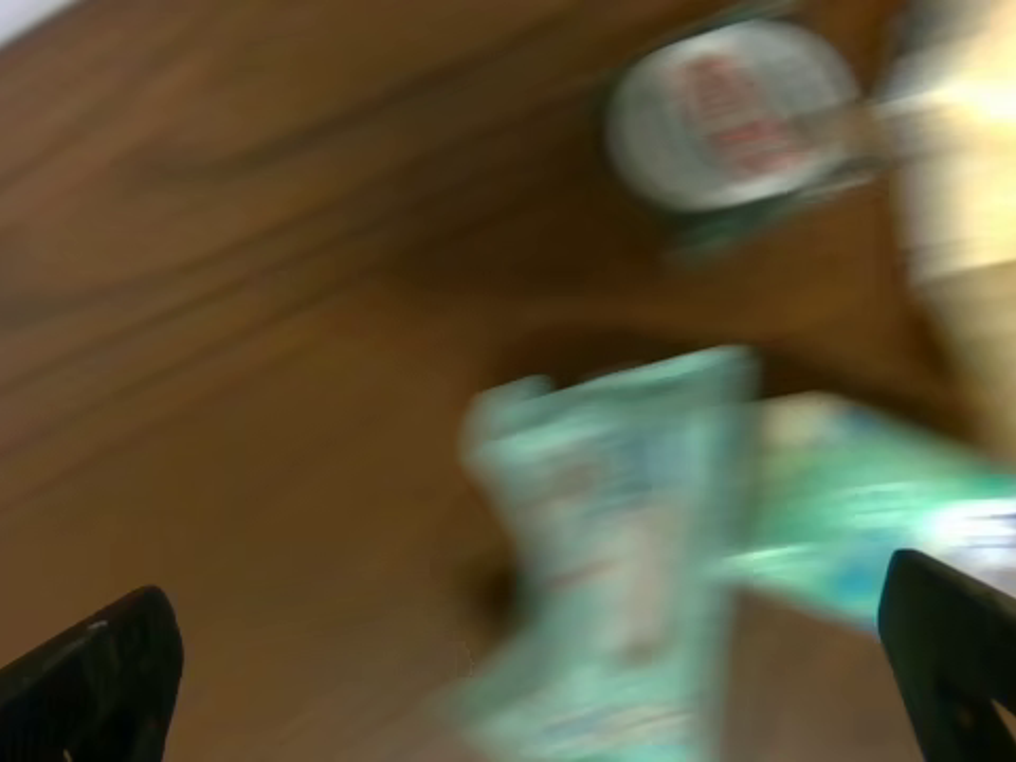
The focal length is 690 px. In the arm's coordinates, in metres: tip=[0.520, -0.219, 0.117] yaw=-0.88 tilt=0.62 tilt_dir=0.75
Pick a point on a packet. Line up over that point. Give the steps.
Packet: pixel (608, 458)
Spot straight below the gripper: (527, 565)
Gap right in the picture ≈ 0.022 m
Gap up in the picture ≈ 0.031 m
Picture right, in the arm's axes = (cos(yaw), sin(yaw)) = (cos(-0.88), sin(-0.88)) = (0.637, -0.771)
Picture up, in the arm's axes = (-sin(yaw), cos(yaw)) = (0.771, 0.637)
Move = gap right × picture right + gap up × picture up = 0.022 × (0.637, -0.771) + 0.031 × (0.771, 0.637) = (0.038, 0.003) m
Goal = tip + move = (0.520, -0.219) + (0.038, 0.003) = (0.558, -0.216) m
Length of the move = √(0.038² + 0.003²) = 0.038 m
Lined up to begin with (within 0.02 m)? 0.038 ≥ 0.02, so no
